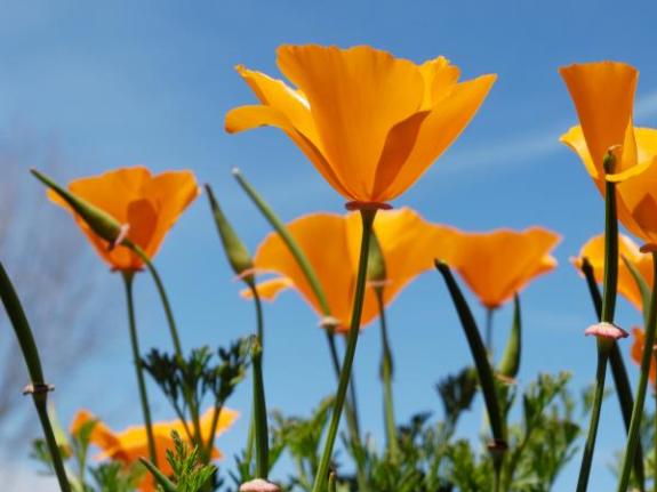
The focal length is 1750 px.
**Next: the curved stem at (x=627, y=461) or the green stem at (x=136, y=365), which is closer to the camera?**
curved stem

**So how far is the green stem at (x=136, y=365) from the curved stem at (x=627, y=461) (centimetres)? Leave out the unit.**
19

